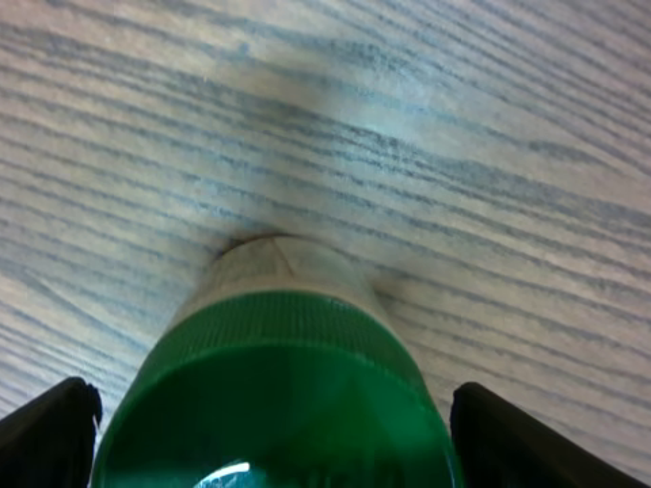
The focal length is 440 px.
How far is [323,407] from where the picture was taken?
74mm

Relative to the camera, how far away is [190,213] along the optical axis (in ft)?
0.48

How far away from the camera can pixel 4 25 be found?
0.426 ft

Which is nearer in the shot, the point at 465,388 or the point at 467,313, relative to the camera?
the point at 465,388

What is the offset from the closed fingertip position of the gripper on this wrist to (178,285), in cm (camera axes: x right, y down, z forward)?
(-4.3, -2.0, 5.7)

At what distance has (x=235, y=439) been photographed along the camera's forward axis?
0.235 feet

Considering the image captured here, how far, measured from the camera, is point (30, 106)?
0.445 feet

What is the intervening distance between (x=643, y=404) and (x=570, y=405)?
27mm

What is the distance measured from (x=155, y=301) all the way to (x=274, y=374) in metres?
0.10

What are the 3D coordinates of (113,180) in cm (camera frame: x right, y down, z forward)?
(-7.2, -2.1, 14.3)

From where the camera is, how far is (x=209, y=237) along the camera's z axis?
14.9 cm

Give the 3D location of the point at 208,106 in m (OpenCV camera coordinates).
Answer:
(-0.039, -0.045, 0.141)

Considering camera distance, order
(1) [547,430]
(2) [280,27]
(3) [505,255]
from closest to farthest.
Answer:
(1) [547,430] < (2) [280,27] < (3) [505,255]

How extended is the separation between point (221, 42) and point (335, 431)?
120mm

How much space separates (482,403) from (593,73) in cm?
12.1

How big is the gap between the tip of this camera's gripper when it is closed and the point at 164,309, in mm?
77

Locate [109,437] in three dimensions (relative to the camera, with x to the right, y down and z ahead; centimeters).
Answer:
(-3.6, 3.2, 6.9)

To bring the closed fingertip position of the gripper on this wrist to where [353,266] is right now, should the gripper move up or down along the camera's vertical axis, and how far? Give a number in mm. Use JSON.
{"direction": "up", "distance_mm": 27}

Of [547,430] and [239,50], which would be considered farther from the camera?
[239,50]

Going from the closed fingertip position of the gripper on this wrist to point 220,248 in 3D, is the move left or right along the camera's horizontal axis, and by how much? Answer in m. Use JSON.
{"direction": "left", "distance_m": 0.027}

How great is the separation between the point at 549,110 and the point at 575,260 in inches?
2.08

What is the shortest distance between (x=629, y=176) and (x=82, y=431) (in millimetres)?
178

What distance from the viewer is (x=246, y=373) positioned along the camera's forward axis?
71 millimetres

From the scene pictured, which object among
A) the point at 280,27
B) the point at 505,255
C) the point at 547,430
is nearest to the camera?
the point at 547,430

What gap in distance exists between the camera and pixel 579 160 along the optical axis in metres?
0.15

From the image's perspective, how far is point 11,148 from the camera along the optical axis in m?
0.14

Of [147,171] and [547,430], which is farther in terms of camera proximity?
[147,171]
